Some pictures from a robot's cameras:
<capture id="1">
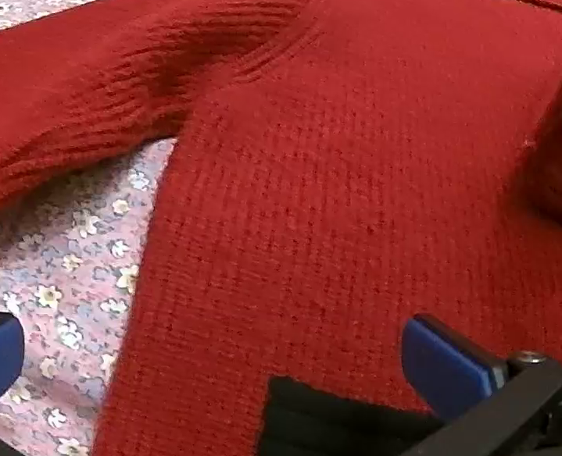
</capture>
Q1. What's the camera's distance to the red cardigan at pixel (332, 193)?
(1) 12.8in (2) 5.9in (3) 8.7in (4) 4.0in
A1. 3

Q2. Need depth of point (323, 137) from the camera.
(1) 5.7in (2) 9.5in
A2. 2

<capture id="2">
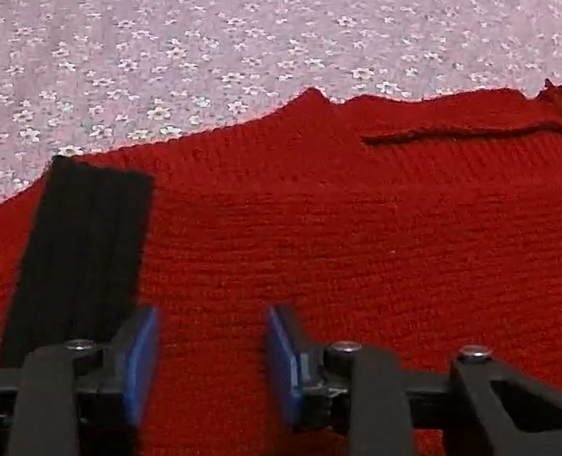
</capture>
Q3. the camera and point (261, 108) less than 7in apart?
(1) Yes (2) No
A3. 2

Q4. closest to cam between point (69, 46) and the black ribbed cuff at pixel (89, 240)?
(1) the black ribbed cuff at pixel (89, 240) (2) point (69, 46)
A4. 1

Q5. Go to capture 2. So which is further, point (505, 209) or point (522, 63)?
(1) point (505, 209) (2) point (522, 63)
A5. 2

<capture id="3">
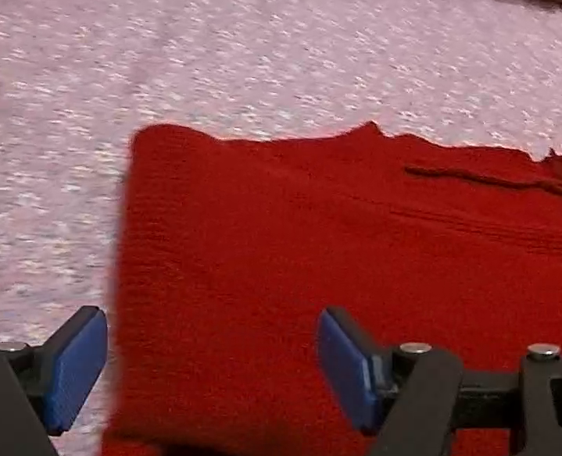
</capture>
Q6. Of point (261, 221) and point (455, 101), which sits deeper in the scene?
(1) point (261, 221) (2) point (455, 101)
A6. 2

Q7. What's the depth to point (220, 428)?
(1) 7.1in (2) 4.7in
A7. 1

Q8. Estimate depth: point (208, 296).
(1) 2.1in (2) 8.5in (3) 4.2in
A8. 2

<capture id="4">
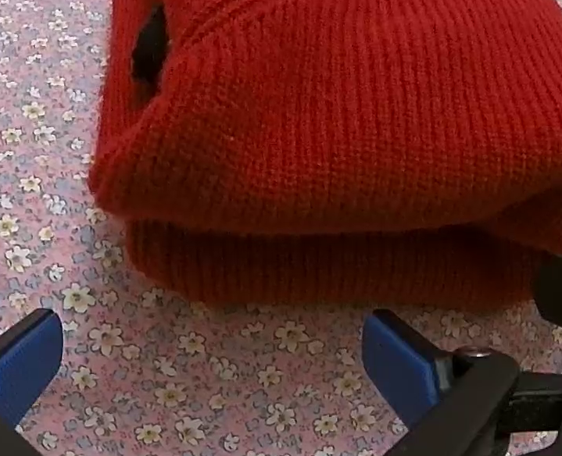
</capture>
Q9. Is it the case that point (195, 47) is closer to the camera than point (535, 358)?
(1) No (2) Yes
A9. 2

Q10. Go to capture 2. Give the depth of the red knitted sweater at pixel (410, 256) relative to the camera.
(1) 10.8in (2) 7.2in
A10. 2

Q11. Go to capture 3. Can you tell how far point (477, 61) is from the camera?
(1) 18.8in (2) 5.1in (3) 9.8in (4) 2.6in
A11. 1

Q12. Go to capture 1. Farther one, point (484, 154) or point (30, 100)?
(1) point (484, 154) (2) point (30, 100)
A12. 1

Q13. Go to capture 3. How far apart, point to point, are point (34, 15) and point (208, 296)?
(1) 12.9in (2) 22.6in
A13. 1

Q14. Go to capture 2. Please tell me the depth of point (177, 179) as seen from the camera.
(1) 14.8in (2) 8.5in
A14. 2

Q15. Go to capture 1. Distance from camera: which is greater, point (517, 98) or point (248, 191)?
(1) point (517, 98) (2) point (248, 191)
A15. 1

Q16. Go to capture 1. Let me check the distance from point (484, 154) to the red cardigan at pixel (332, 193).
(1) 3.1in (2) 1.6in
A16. 1

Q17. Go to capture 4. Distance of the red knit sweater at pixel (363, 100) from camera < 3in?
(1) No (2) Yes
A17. 1

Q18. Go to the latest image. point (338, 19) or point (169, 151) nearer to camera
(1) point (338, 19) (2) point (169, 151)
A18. 2

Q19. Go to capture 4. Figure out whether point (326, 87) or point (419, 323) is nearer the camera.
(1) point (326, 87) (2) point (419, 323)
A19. 1

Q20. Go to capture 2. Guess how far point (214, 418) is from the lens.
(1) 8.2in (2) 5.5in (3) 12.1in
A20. 2

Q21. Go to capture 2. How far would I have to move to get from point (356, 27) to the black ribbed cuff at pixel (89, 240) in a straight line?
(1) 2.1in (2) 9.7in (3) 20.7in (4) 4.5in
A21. 2

